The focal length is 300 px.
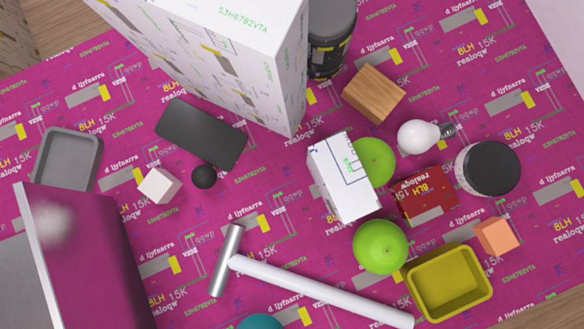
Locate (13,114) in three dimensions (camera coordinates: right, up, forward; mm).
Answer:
(-481, 86, 519)

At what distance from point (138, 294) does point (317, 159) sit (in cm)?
35.5

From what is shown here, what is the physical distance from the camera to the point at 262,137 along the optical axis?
0.50m

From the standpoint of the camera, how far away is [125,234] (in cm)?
48.7

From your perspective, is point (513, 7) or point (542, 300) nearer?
point (542, 300)

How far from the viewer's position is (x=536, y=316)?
115.6 cm

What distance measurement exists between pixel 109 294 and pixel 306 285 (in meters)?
0.26

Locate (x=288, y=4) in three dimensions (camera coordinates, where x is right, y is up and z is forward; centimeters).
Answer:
(-0.2, 10.4, 19.6)

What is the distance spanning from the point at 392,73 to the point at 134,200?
0.48 metres

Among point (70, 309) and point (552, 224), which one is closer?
point (70, 309)

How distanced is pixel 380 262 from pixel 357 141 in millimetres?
170

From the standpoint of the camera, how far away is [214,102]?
19.63 inches

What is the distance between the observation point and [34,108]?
51.9 cm

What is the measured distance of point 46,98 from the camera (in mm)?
520

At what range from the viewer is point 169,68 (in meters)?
0.39

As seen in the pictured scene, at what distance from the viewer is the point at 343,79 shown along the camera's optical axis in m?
0.50

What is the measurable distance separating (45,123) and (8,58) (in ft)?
3.16

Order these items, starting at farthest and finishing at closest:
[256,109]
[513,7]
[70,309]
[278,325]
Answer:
[513,7] → [278,325] → [256,109] → [70,309]

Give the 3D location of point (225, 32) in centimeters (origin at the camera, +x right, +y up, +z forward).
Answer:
(-4.3, 8.6, 19.6)

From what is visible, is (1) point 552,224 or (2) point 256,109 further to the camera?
(1) point 552,224

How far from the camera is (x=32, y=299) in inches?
18.78

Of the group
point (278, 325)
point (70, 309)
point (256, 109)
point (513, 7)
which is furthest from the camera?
point (513, 7)

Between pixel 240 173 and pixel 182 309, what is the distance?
0.767 ft
